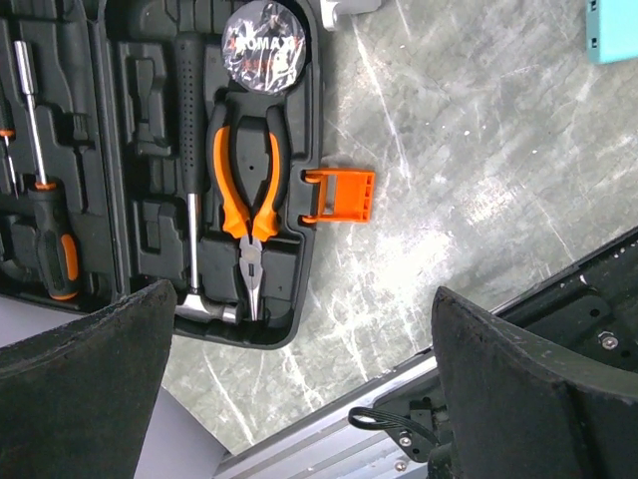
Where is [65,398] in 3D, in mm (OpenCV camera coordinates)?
(-50, 31, 84)

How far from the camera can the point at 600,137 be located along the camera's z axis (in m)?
0.264

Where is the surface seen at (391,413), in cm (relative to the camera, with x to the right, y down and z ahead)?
(6.1, 14.7, 36.1)

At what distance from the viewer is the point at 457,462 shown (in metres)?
0.233

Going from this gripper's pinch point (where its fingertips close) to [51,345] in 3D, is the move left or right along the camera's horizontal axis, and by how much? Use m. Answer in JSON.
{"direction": "left", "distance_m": 0.050}

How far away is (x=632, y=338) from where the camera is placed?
11.73 inches

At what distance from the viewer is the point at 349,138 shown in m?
0.297

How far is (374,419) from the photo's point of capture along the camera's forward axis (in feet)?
1.194

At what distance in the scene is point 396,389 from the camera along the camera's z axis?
357 mm

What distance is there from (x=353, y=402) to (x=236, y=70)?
0.914 ft

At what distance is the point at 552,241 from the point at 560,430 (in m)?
0.255

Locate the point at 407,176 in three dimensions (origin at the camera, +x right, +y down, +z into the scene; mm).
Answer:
(61, -44, 297)

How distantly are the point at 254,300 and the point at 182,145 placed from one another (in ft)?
0.413

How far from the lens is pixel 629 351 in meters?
0.298

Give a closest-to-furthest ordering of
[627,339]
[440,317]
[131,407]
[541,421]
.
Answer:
[541,421] → [131,407] → [440,317] → [627,339]

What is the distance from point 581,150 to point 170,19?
0.279m

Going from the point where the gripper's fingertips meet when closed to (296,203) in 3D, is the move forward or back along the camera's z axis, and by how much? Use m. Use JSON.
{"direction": "forward", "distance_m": 0.136}

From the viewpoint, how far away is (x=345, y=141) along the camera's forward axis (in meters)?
0.298

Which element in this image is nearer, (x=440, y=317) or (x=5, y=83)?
(x=440, y=317)

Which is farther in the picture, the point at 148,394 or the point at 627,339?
the point at 627,339

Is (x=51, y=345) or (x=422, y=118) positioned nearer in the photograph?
(x=51, y=345)

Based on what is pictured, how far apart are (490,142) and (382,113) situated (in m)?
0.073

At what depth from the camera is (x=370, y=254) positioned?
323mm

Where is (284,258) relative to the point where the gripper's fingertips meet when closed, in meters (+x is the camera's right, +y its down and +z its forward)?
(-0.019, -0.004, 0.159)

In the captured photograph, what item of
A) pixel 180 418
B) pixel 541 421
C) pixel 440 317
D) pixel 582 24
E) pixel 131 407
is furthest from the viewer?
pixel 180 418

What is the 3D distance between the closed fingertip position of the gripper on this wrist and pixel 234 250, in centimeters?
17.6

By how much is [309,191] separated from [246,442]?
0.910 feet
